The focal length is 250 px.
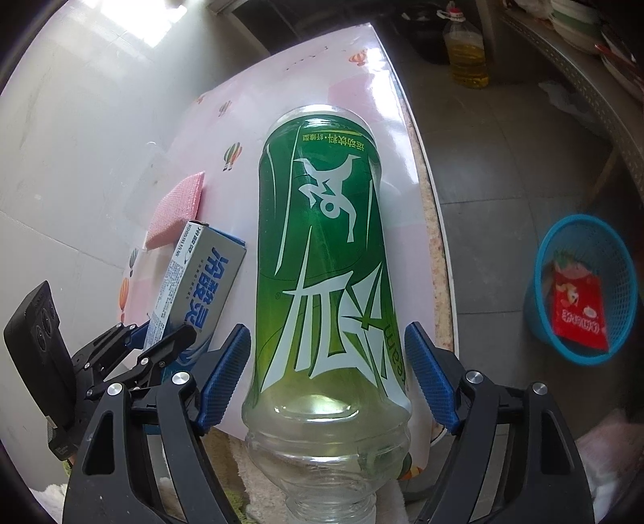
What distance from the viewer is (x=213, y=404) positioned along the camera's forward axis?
70mm

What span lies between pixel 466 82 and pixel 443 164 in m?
0.479

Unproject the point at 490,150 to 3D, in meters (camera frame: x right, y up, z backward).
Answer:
(0.507, 0.360, -0.590)

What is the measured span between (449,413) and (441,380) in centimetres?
1.5

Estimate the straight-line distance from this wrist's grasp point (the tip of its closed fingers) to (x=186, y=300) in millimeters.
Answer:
118

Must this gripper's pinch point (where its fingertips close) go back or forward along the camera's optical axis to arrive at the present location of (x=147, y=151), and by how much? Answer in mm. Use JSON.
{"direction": "forward", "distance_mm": 304}

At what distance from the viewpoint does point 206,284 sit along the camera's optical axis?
0.598 feet

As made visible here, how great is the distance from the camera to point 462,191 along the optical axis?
2.004 ft

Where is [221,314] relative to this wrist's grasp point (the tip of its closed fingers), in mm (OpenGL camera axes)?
(-94, -6, -70)

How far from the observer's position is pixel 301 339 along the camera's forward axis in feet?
0.301

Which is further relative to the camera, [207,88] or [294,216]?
[207,88]

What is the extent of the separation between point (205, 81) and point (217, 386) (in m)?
0.879

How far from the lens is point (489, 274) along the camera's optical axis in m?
0.522

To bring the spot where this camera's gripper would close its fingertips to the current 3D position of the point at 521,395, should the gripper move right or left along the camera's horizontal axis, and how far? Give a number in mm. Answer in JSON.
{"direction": "right", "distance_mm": 71}

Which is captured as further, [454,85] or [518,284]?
[454,85]

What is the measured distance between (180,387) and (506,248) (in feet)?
2.235

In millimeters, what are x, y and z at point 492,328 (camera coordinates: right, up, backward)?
(393, -151, -483)

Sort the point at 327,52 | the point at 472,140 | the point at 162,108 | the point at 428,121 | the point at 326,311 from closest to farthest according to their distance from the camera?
1. the point at 326,311
2. the point at 327,52
3. the point at 162,108
4. the point at 472,140
5. the point at 428,121

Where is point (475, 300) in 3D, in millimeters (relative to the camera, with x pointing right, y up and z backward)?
(361, -87, -524)

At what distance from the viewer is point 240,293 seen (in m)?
0.198

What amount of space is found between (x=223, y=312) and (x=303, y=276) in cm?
13.0

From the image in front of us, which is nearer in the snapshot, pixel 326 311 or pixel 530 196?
pixel 326 311

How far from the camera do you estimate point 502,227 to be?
1.734ft

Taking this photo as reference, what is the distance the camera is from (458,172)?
0.630 meters

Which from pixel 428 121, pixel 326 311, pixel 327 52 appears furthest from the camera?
pixel 428 121

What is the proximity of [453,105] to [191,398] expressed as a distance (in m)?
1.031

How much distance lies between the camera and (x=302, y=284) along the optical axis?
0.101m
